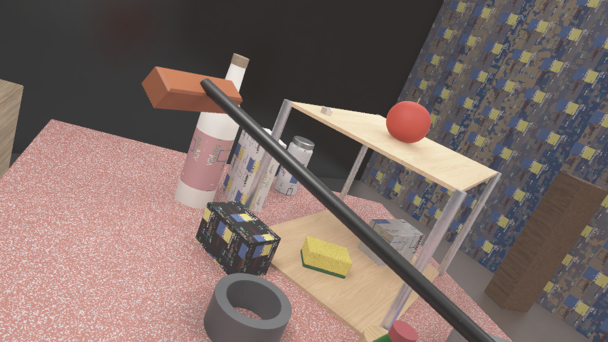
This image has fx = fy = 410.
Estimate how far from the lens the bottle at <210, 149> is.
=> 75.7 cm
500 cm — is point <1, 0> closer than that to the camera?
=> yes
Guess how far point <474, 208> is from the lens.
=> 90.4 cm
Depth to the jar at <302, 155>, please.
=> 100.2 cm
